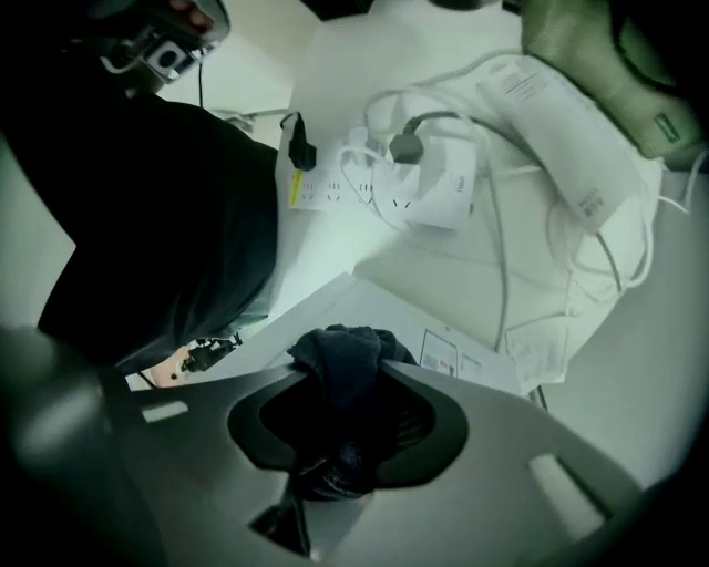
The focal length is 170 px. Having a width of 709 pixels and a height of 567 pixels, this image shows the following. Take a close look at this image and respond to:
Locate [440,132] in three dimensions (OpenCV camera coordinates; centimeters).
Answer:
(10.8, -18.6, 15.6)

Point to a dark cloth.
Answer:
(349, 358)

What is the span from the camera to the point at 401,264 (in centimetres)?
26.4

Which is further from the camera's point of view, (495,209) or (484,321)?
(484,321)

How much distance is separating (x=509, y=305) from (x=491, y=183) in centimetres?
18.1

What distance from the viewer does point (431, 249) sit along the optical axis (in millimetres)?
236

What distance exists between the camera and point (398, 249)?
0.259 m

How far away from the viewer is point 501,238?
0.182m

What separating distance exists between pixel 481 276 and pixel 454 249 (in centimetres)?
5.8

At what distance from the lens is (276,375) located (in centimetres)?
7.2

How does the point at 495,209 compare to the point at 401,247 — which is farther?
the point at 401,247

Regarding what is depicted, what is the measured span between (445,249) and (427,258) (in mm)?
31

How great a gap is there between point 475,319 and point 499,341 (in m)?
0.065

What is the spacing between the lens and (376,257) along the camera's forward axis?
28.0 cm

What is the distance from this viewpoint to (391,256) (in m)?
0.267

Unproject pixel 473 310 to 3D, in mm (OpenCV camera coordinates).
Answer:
(192, 49, 235)

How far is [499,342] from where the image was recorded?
227mm
